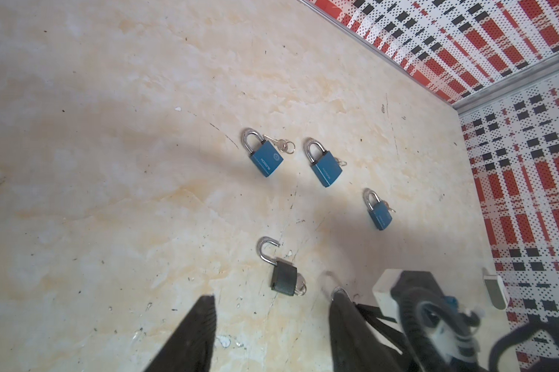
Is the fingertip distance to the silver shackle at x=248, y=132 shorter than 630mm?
Yes
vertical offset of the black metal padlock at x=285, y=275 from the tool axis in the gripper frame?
Down: 158mm
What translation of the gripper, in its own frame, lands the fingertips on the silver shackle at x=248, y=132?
Left: 29mm; down: 27mm; forward: 271mm
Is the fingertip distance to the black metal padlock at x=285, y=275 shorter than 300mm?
Yes
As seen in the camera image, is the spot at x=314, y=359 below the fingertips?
Yes
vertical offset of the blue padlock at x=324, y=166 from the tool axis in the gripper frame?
Down: 84mm
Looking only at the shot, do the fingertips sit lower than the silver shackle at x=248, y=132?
Yes
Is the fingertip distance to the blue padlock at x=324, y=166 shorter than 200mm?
No
